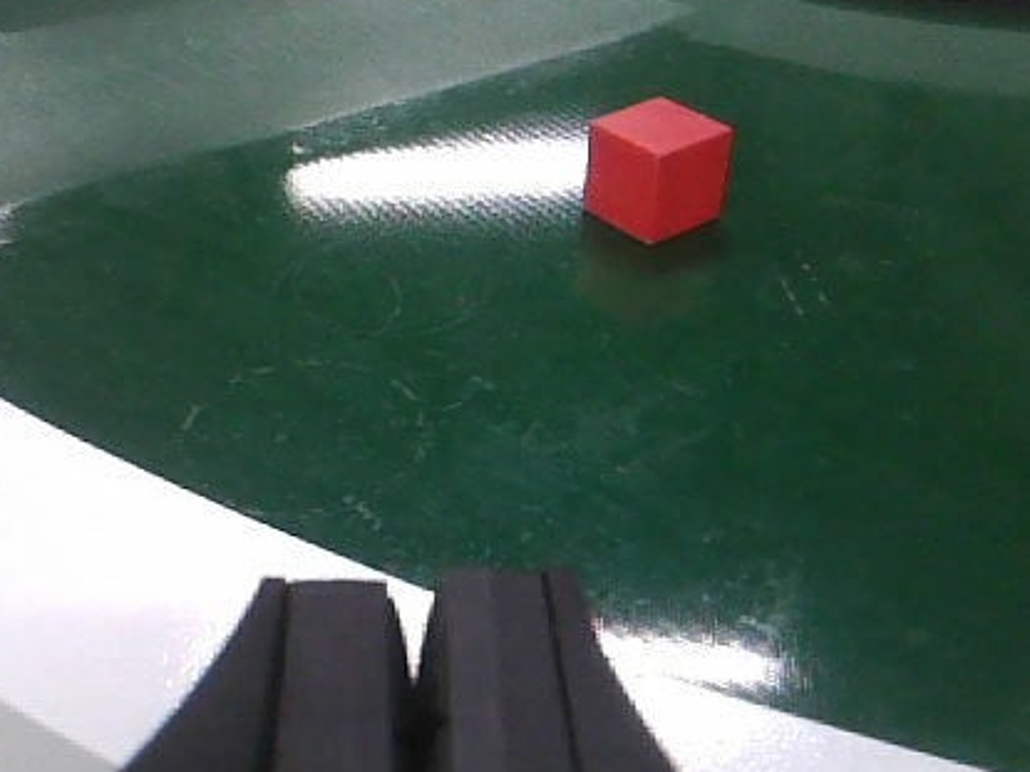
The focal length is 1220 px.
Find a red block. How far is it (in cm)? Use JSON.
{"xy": [658, 157], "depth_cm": 40.5}
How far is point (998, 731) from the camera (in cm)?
25.6
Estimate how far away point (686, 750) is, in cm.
20.4
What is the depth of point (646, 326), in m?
0.382
